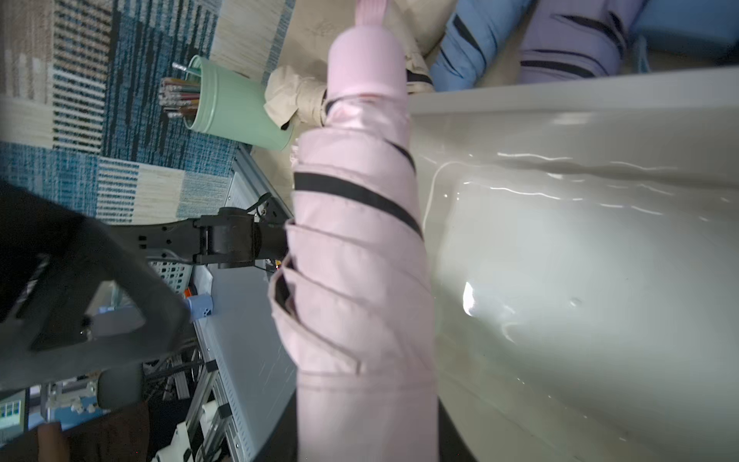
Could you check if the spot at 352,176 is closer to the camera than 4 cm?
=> no
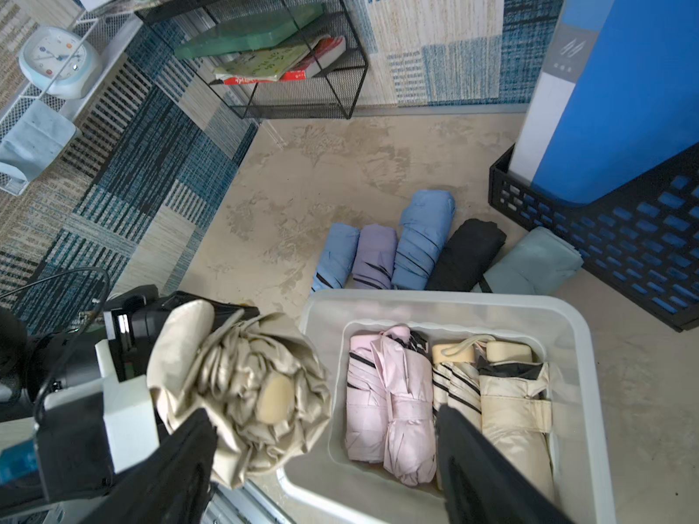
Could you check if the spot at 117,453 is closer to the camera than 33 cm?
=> yes
